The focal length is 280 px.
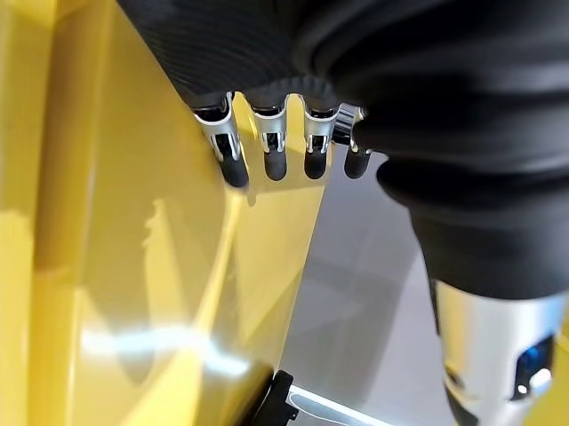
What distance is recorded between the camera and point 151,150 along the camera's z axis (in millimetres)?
113

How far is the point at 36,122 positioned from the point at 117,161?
0.024 meters

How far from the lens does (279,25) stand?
6.2cm

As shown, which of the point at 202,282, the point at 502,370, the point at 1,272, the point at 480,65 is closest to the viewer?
the point at 480,65

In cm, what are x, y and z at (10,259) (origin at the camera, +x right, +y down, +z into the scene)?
(-8.6, 0.9, 8.5)

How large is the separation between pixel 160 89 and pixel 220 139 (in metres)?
0.031

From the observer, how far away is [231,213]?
0.604 feet

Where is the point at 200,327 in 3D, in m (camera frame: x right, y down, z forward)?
(-0.060, 0.067, 0.187)

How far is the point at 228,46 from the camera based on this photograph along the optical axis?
0.072 m

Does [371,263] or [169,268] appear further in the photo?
[371,263]

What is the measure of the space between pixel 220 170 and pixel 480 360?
14.2 centimetres

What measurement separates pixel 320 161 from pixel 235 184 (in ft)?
0.182

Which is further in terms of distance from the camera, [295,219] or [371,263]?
[371,263]

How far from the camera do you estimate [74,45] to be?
8.1cm

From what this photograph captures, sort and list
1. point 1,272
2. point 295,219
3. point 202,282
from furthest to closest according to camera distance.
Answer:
point 295,219 → point 202,282 → point 1,272

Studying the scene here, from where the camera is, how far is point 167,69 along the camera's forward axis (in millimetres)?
84

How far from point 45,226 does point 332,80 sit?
0.102 meters

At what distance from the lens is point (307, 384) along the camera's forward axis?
0.771 m

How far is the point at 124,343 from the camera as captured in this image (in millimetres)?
128

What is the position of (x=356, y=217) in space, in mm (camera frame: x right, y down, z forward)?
(165, -28, 690)

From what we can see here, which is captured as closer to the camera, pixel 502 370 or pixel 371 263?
pixel 502 370

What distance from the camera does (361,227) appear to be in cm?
69.2

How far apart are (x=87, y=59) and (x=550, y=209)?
12.1cm
